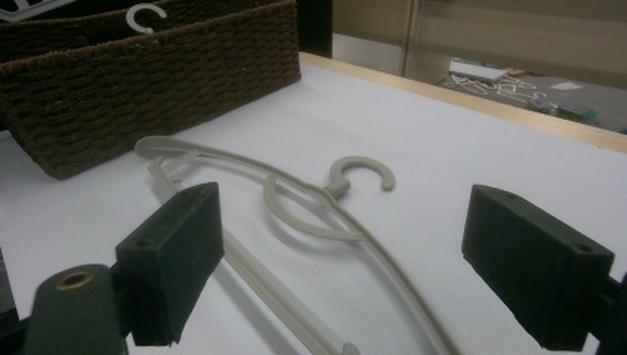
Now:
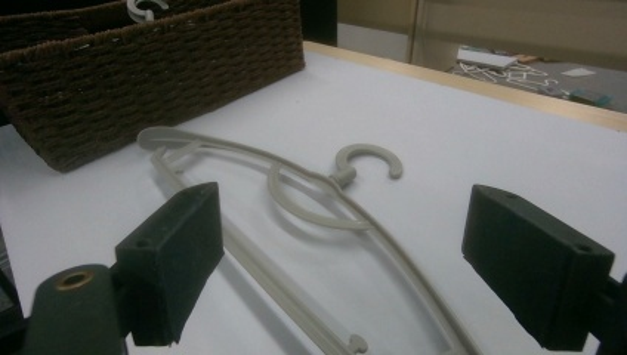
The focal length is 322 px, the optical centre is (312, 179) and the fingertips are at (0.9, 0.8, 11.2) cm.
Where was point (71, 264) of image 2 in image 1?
[71, 264]
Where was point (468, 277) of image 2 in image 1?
[458, 286]
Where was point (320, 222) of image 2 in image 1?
[314, 233]
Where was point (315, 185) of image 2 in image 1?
[310, 196]
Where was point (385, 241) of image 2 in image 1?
[377, 252]
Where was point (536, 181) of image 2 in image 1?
[523, 194]
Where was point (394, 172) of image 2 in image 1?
[386, 184]
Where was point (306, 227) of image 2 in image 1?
[301, 237]
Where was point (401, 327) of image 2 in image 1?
[392, 336]
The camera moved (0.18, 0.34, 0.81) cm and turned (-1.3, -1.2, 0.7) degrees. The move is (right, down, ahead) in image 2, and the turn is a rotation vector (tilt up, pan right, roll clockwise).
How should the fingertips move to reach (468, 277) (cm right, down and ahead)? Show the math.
Match in image 1: (458, 286)
Lens distortion: small
Without the rotation = (458, 286) rotated by (1.3, 1.2, -0.7) degrees = (466, 277)
Shift in x = 466 - 468 = -2 px, too small to triangulate
Depth ~ 21.5 cm
Right of the camera = (x - centre x) * depth / focal length = (468 - 312) * 21.5 / 322 = 10.4 cm
Down from the camera = (y - centre y) * depth / focal length = (277 - 179) * 21.5 / 322 = 6.5 cm
Offset = (right, down, depth) - fingertips = (10.4, 6.5, 21.5) - (0.9, 0.8, 11.2) = (9.5, 5.7, 10.3) cm
If I closed now, would that point be between the fingertips? no
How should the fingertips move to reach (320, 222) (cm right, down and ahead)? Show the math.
Match in image 1: (314, 233)
Lens distortion: small
Without the rotation = (314, 233) rotated by (1.3, 1.2, -0.7) degrees = (321, 225)
Shift in y = 225 - 222 = 3 px, too small to triangulate
Depth ~ 24.3 cm
Right of the camera = (x - centre x) * depth / focal length = (320 - 312) * 24.3 / 322 = 0.6 cm
Down from the camera = (y - centre y) * depth / focal length = (222 - 179) * 24.3 / 322 = 3.2 cm
Offset = (right, down, depth) - fingertips = (0.6, 3.2, 24.3) - (0.9, 0.8, 11.2) = (-0.3, 2.4, 13.1) cm
If I closed now, would that point be between the fingertips? no
